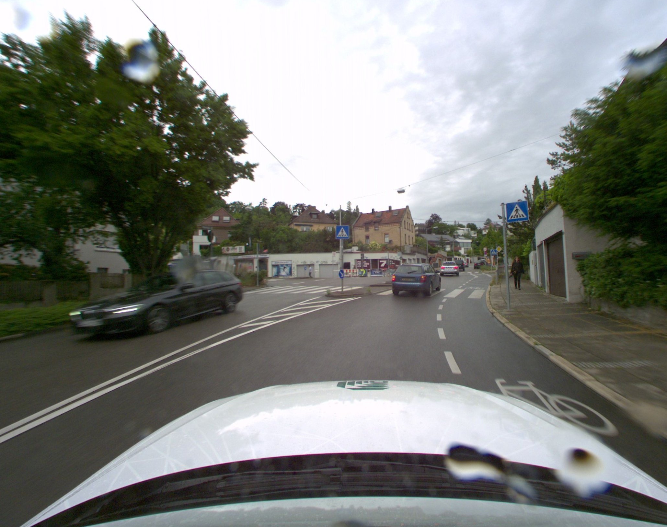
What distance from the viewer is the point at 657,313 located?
552 cm

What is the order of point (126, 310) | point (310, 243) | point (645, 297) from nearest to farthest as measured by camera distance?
point (645, 297), point (126, 310), point (310, 243)

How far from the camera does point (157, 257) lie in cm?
1488

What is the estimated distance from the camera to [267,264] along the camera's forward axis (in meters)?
43.3

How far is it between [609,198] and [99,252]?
29.6 m

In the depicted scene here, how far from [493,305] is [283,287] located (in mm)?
13381

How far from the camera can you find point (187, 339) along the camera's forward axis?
683cm

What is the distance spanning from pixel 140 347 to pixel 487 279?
24083 millimetres

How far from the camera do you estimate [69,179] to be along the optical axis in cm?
1073

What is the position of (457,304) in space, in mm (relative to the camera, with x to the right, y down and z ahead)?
(4348, 1409, 10646)

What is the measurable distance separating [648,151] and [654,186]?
559mm

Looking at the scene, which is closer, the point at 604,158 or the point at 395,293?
the point at 604,158

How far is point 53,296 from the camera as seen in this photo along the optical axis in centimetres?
1458

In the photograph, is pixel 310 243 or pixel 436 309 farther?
pixel 310 243

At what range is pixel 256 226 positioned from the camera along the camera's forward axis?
52450 mm

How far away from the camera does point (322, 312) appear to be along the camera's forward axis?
9687 millimetres

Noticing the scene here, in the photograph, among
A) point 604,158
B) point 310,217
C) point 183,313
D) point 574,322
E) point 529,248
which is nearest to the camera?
point 604,158

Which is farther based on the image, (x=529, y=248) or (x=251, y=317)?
(x=529, y=248)

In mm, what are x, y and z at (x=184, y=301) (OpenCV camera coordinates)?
(-3940, 1005, 8756)

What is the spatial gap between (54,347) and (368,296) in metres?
9.71

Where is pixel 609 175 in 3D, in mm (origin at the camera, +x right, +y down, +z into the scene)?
(4761, -1497, 5029)

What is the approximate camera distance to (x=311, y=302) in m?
12.2

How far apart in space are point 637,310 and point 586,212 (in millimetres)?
2516
